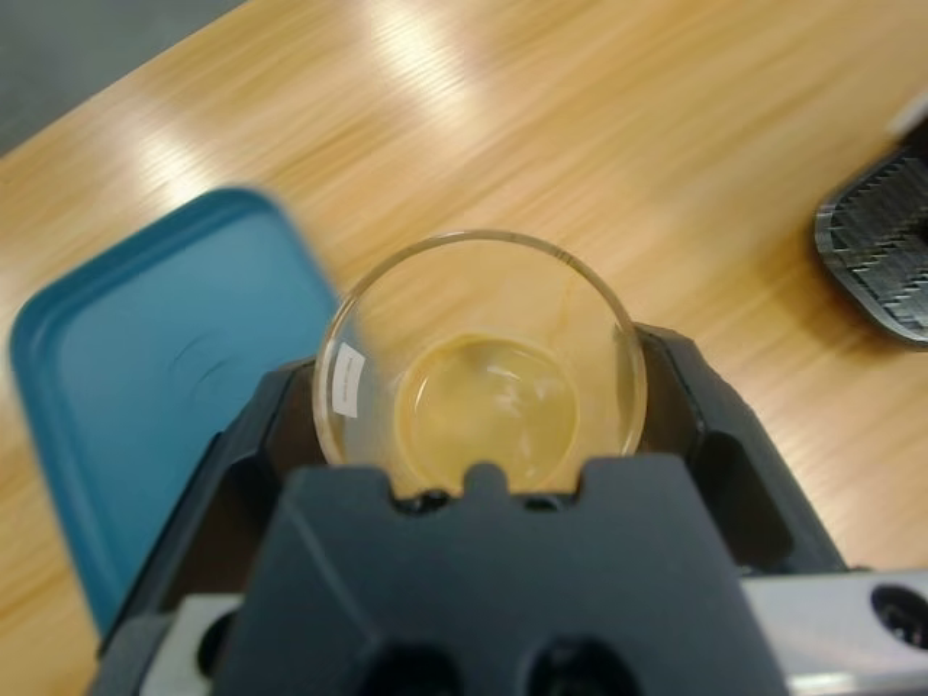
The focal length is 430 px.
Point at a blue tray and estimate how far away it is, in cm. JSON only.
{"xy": [138, 393], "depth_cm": 22.4}
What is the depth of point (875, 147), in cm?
22.0
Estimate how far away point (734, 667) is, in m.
0.038
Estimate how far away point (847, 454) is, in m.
0.191
